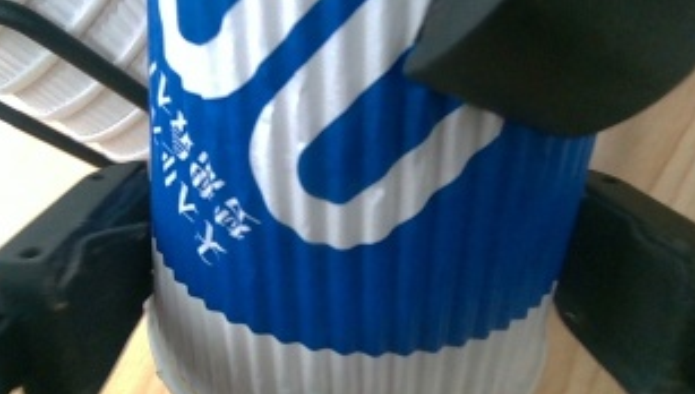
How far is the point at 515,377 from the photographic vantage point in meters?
0.083

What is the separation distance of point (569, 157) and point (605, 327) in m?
0.036

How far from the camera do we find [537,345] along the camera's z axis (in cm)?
8.5

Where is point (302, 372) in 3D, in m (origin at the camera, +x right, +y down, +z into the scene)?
(-0.007, 0.026, 0.071)

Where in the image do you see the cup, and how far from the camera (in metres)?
[347, 207], 0.061 metres

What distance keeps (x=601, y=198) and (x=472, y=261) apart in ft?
0.114

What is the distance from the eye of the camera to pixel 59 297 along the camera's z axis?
6.6 cm

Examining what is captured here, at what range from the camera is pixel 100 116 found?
5.98 inches

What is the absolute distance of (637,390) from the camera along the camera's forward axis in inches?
3.12

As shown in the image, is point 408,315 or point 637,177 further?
point 637,177

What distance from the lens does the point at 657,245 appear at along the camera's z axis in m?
0.075

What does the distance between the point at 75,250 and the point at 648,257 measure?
8.5 cm

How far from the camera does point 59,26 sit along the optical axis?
0.125 m

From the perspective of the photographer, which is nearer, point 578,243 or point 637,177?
point 578,243

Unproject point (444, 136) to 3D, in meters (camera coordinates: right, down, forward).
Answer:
(0.011, -0.007, 0.058)

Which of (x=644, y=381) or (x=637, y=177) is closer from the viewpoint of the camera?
(x=644, y=381)

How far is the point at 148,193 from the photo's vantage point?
91 millimetres

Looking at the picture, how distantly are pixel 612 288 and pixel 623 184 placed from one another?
0.82 inches
